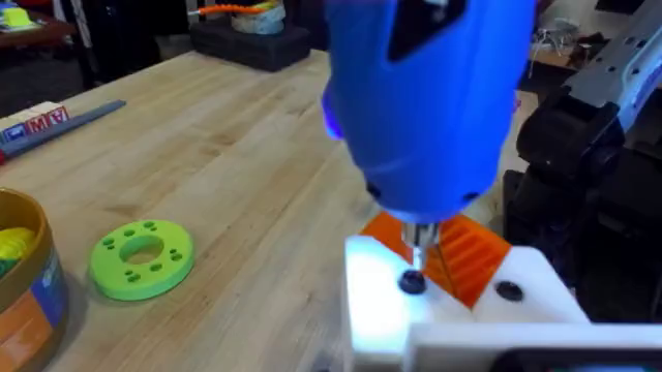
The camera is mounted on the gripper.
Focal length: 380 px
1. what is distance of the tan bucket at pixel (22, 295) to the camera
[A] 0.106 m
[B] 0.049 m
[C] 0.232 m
[C]
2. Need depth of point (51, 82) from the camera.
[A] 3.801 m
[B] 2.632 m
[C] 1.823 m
[B]
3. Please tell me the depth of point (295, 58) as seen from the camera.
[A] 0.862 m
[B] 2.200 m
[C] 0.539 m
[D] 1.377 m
[A]
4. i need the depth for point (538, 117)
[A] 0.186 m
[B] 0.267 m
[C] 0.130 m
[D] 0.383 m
[D]
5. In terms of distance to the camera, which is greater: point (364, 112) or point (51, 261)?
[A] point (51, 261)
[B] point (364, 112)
[A]
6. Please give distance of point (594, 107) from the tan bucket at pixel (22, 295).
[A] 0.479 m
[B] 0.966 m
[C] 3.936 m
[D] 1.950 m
[A]
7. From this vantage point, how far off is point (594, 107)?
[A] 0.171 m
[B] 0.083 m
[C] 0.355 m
[C]
